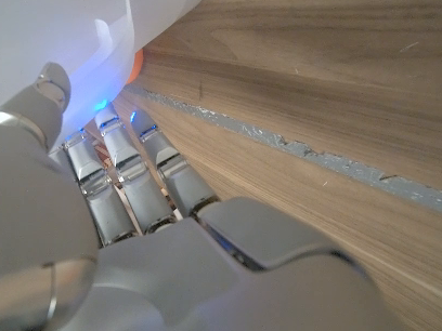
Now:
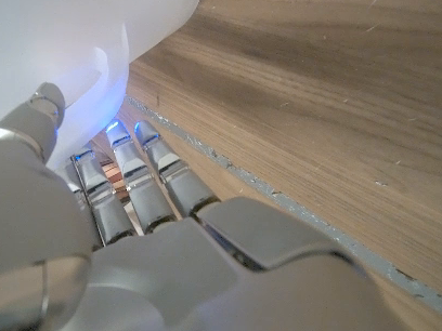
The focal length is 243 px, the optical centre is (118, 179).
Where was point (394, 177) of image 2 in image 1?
out of view
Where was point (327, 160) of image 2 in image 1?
out of view
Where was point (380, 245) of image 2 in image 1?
out of view
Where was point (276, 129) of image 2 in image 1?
[391, 87]
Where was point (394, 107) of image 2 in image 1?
out of view
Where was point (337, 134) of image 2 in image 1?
out of view
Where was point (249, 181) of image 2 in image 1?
[340, 168]
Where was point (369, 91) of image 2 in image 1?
out of view
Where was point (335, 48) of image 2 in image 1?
out of view
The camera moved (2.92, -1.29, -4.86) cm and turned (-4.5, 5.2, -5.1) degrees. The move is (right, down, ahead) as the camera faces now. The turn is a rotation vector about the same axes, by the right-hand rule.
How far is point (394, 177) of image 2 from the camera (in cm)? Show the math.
In image 1: out of view, so can't triangulate
Depth by eye: about 17.6 cm
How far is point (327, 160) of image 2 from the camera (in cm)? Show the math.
In image 1: out of view, so can't triangulate
Depth by eye: about 20.8 cm
